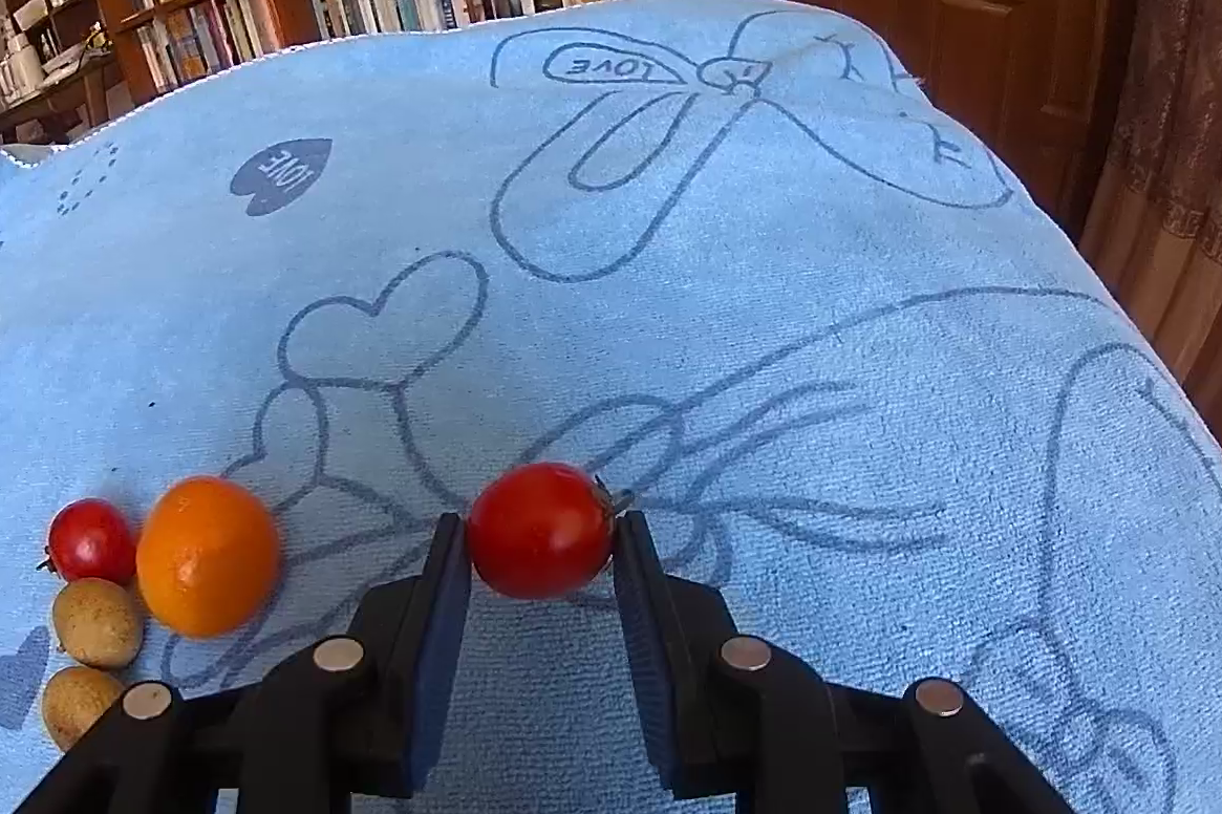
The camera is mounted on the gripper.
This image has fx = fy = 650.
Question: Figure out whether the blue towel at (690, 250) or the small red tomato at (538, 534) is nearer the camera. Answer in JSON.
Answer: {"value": "small red tomato"}

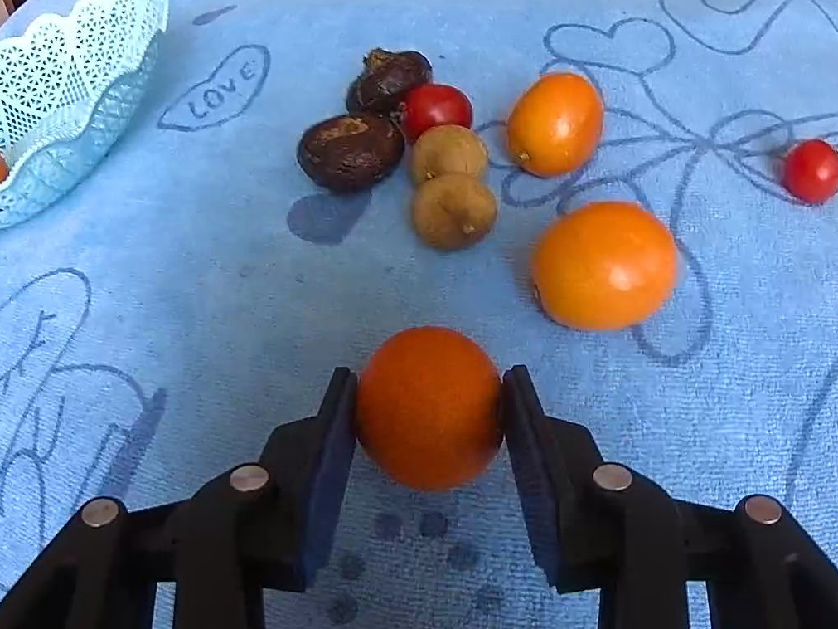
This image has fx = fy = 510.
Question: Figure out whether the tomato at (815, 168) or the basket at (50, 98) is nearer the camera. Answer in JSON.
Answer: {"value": "tomato"}

